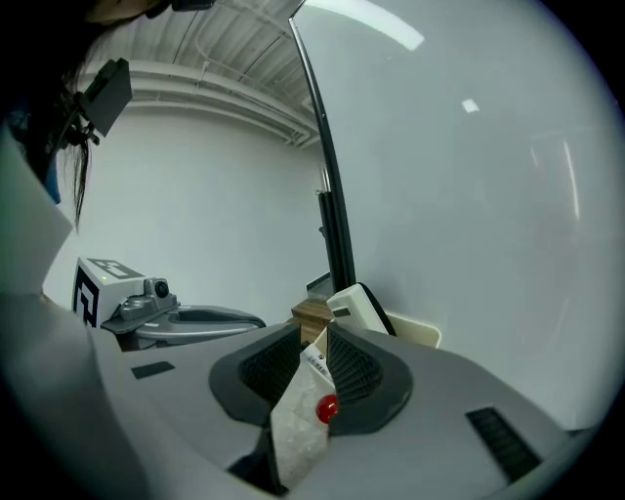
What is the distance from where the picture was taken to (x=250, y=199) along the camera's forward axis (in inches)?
58.34

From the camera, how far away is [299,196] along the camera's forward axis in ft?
6.769

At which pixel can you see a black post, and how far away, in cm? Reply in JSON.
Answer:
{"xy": [331, 225], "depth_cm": 20.5}

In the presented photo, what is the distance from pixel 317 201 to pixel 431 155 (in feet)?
7.868

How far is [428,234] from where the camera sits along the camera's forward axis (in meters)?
0.113

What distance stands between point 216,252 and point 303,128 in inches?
76.15

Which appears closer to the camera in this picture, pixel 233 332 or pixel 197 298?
pixel 233 332

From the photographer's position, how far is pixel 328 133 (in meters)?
0.177

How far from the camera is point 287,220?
186.8 cm

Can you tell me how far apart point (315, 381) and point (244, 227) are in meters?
1.517

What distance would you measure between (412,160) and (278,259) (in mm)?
1702

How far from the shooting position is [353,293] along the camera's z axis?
14.4cm

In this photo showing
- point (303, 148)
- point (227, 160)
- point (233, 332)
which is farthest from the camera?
point (303, 148)

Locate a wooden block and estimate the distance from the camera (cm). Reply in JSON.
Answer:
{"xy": [313, 313], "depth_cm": 160.1}

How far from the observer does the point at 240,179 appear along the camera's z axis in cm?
139.4

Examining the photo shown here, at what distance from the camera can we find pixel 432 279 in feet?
0.380

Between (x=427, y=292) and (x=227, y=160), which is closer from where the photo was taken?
(x=427, y=292)

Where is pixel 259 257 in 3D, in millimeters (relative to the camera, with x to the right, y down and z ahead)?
(-578, 79, 1525)

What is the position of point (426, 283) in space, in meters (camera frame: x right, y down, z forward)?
(0.110, 0.033, 0.121)
